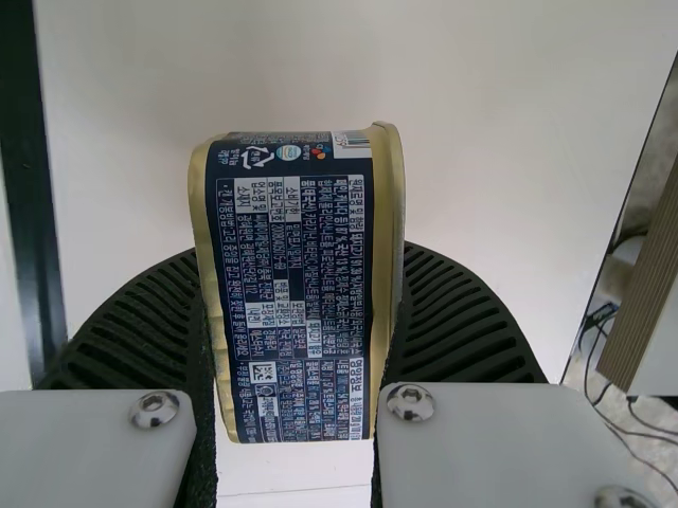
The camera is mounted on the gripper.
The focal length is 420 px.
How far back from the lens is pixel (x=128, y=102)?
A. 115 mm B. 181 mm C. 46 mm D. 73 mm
B

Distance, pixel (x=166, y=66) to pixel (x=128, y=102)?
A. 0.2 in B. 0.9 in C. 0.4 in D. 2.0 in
B

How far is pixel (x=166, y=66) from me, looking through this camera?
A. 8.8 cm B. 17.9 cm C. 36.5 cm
B

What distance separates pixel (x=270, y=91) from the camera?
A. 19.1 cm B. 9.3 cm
A

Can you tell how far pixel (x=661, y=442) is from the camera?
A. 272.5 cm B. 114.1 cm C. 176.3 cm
B

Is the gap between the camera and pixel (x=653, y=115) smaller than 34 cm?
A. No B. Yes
B

